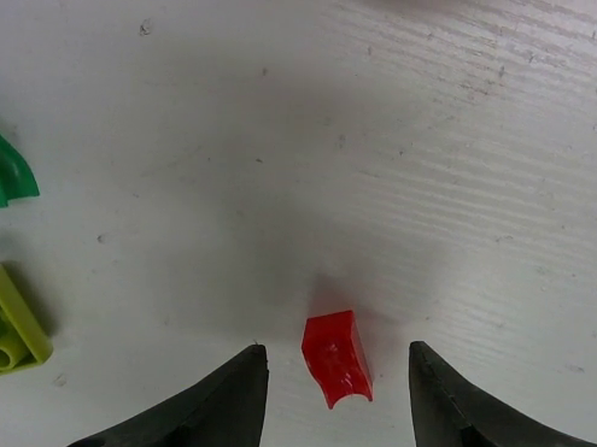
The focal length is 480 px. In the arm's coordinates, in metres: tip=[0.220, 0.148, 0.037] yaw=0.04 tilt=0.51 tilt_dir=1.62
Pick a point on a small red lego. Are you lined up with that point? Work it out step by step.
Small red lego: pixel (337, 357)
Where the gripper would land: (338, 349)
Offset right in the image ≈ 0.000 m
Offset up in the image ≈ -0.003 m
Image right, in the arm's axes = (cos(yaw), sin(yaw)) = (cos(0.04), sin(0.04)) = (0.999, 0.040)
Image up, in the arm's axes = (-sin(yaw), cos(yaw)) = (-0.040, 0.999)
Move = offset right × image right + offset up × image up = 0.000 × (0.999, 0.040) + (-0.003) × (-0.040, 0.999) = (0.000, -0.003) m
Target = tip + move = (0.220, 0.148) + (0.000, -0.003) = (0.220, 0.145) m
Distance to move = √(0.000² + (-0.003)²) = 0.003 m
Lined up (within 0.02 m)? 0.003 < 0.02, so yes
